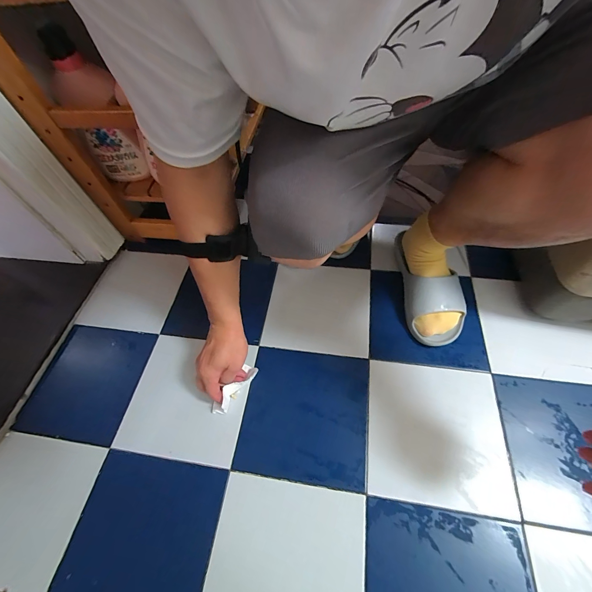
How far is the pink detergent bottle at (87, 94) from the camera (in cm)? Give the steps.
Opposite edges: (44, 23), (144, 179)
True span: about 32.5 cm
Span in the image = sqrt((144 - 44)^2 + (179 - 23)^2) = 185 px
Focal length: about 290 px
Depth = focal length * true span / span in the image = 290 * 32.5 / 185 = 50.9 cm
